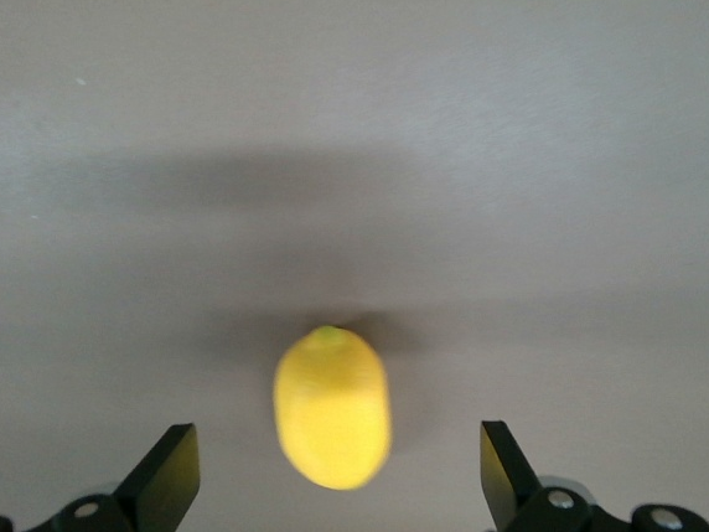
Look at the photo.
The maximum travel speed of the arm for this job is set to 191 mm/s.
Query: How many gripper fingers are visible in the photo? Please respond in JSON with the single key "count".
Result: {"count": 2}
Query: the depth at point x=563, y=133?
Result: Maybe 25.2 cm.
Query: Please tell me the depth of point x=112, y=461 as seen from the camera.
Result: That's 31.1 cm.
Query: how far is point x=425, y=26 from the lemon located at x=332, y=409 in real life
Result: Roughly 20.0 cm.
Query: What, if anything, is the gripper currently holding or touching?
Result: Nothing at all
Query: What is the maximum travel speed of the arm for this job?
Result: The maximum travel speed of the arm is 191 mm/s.
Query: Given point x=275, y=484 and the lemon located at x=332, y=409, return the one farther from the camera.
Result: That's point x=275, y=484.
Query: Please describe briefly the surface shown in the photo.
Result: A plain grey surface
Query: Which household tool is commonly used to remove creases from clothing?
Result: An iron
